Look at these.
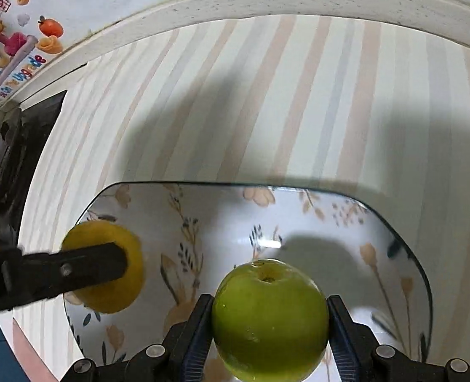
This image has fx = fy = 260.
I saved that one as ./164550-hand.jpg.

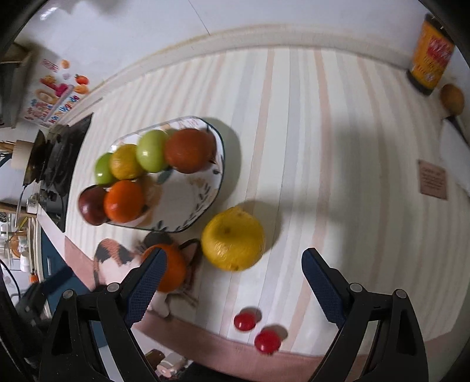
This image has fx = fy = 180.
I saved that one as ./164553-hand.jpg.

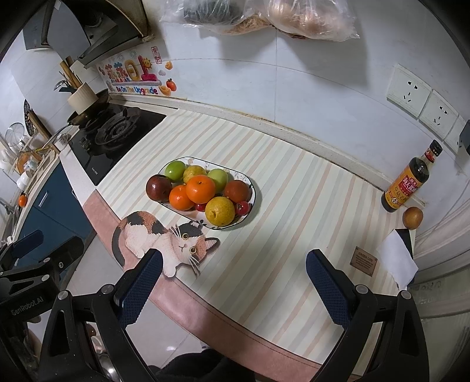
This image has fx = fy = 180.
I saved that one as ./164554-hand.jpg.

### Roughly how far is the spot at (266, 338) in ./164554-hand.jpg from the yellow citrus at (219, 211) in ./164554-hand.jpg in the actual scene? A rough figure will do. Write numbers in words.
Two hundred seventy-seven millimetres

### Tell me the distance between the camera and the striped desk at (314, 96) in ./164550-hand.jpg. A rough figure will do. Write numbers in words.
One hundred eighty-one millimetres

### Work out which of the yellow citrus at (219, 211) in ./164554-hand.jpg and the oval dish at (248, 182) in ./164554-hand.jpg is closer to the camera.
The yellow citrus

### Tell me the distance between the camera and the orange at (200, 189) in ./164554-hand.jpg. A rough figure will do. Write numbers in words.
Three hundred sixty-two millimetres

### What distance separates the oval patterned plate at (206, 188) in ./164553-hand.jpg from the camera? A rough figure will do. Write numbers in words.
Two hundred twenty-one millimetres

